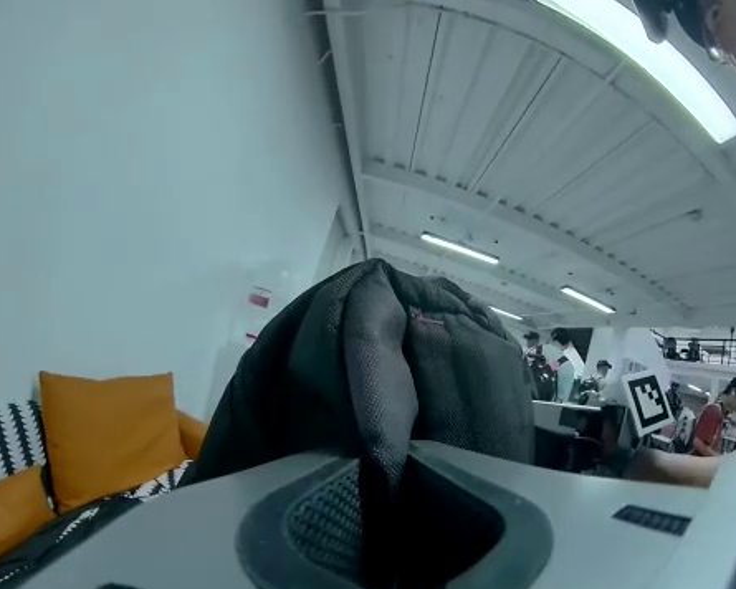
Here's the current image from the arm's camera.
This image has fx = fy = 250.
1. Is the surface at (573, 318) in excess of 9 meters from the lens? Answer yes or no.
no
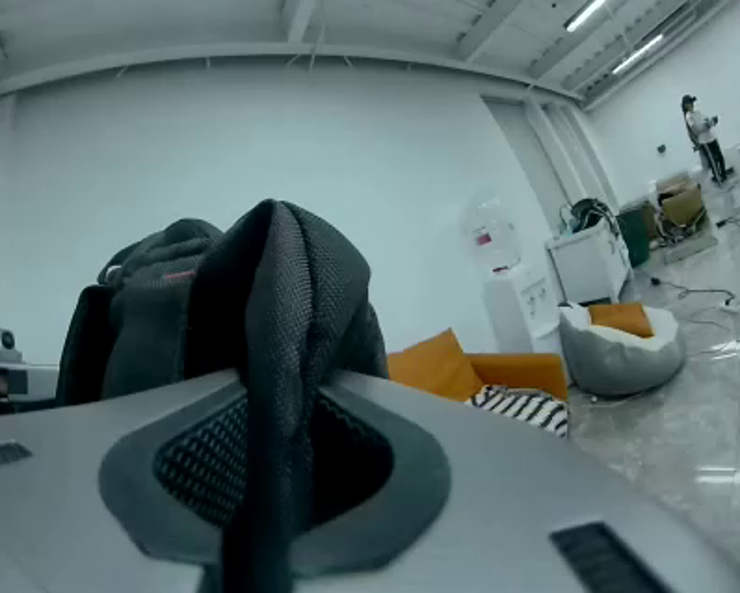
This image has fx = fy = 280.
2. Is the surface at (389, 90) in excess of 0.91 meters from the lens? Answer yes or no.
yes
